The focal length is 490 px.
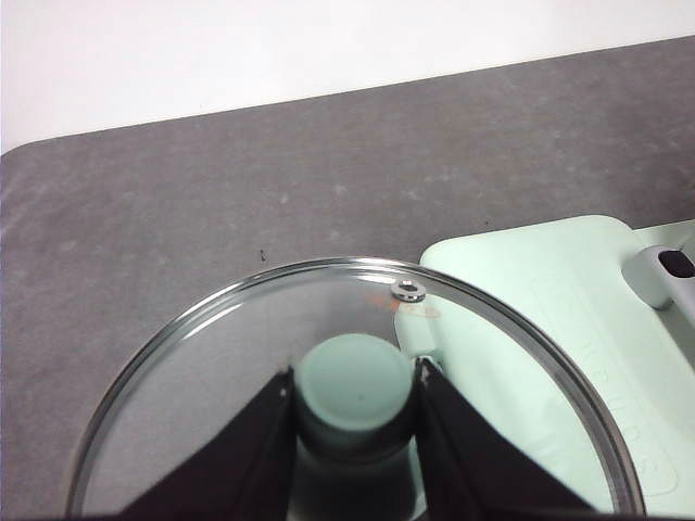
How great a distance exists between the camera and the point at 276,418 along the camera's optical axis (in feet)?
0.298

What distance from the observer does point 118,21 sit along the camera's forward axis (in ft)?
1.878

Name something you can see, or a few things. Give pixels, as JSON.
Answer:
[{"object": "glass lid", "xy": [348, 326]}]

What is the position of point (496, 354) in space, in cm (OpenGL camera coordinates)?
(5.1, -3.4, -17.9)

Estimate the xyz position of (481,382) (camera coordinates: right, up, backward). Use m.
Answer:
(0.045, -0.044, -0.177)

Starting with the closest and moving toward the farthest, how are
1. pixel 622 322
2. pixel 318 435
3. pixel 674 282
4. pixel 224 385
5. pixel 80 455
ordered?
pixel 318 435 → pixel 80 455 → pixel 224 385 → pixel 674 282 → pixel 622 322

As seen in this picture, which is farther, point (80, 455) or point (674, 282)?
point (674, 282)

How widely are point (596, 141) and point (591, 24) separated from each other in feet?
0.710

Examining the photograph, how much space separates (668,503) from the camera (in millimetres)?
249

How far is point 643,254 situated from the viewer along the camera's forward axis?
1.043 ft

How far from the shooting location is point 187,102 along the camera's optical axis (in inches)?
26.05

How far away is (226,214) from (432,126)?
278 millimetres

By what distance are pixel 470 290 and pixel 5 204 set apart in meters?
0.612

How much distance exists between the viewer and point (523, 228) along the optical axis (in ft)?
1.248

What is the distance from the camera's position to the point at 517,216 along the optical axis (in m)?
0.509

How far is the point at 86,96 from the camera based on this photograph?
0.631 meters

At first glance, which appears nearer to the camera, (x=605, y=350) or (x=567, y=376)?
(x=567, y=376)

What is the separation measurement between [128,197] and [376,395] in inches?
21.66
